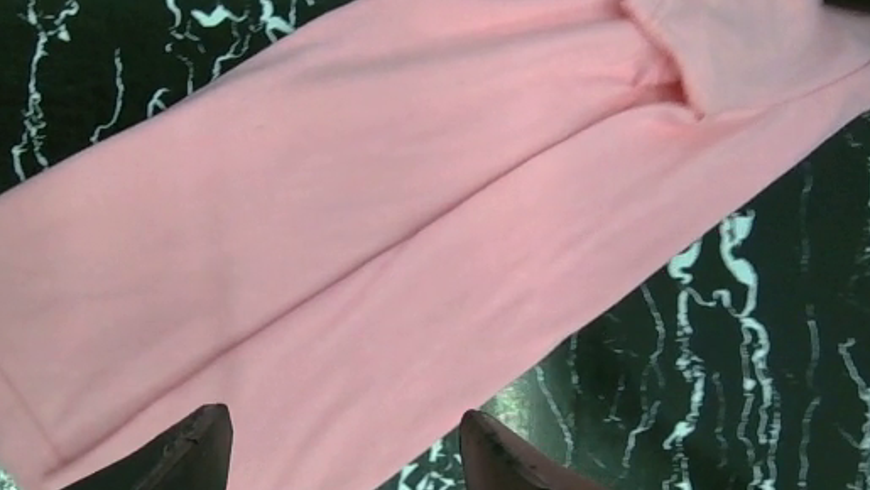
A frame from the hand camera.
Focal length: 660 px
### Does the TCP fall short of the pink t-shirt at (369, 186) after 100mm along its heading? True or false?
True.

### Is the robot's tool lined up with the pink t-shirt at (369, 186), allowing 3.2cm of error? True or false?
False.

